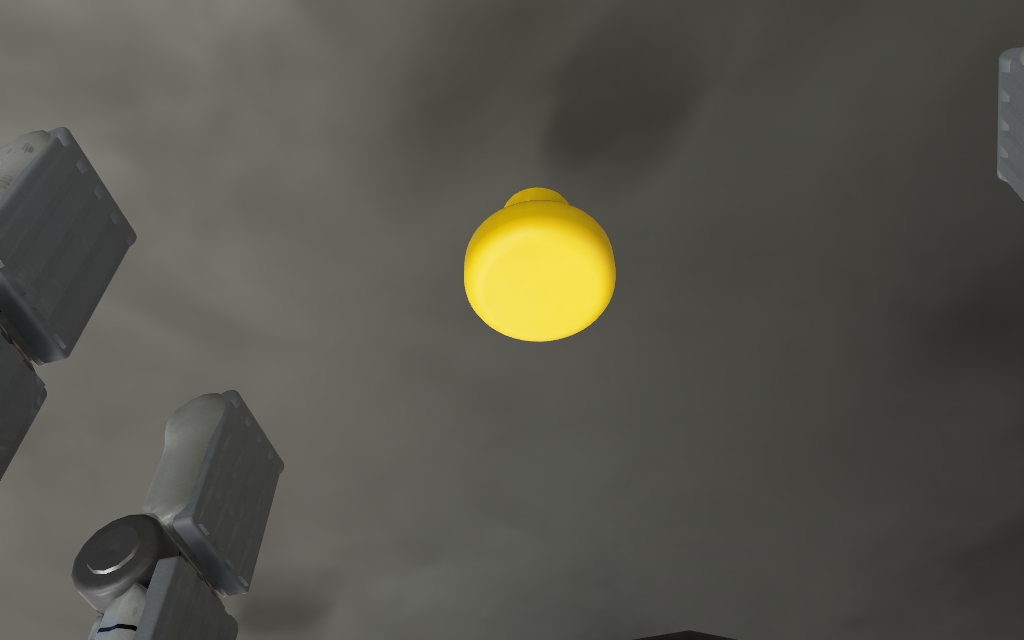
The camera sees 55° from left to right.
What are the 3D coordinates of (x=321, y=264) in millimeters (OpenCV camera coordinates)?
(-47, -14, 241)

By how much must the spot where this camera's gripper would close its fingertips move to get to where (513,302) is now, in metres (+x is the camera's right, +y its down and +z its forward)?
(-0.008, 0.012, 0.040)

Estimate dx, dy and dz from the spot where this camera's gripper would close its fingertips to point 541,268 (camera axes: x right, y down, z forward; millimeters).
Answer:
(-3, 6, 35)

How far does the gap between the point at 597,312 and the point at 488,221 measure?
0.093ft

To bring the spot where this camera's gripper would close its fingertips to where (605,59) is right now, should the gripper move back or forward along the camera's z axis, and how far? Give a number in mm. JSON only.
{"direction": "forward", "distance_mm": 55}

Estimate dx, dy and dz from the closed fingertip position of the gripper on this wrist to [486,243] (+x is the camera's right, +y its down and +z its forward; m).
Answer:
(-0.013, 0.001, 0.033)

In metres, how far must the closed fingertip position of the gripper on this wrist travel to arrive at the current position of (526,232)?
0.031

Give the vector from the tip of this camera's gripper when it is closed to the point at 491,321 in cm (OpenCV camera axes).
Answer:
(-1.2, 1.6, 4.3)

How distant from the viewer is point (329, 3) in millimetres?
200

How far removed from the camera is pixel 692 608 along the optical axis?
332 mm

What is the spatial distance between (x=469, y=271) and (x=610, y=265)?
27 millimetres

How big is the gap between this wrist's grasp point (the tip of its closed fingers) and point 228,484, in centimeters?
7.1

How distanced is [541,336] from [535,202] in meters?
0.028

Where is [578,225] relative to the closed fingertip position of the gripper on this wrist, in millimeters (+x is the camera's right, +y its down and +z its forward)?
(4, -2, 32)

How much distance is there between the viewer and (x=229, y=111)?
0.215 meters

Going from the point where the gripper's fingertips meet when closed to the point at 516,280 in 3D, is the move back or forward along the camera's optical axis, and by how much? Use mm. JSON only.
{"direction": "forward", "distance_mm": 36}

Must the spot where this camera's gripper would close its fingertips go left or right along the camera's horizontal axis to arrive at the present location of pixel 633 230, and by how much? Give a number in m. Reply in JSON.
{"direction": "right", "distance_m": 0.021}

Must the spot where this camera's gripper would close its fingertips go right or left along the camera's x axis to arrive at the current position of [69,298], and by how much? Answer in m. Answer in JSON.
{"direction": "left", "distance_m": 0.068}

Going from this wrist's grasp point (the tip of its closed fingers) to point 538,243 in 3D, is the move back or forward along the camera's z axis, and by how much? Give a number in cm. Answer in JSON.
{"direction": "forward", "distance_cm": 3.1}

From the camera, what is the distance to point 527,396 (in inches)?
10.61
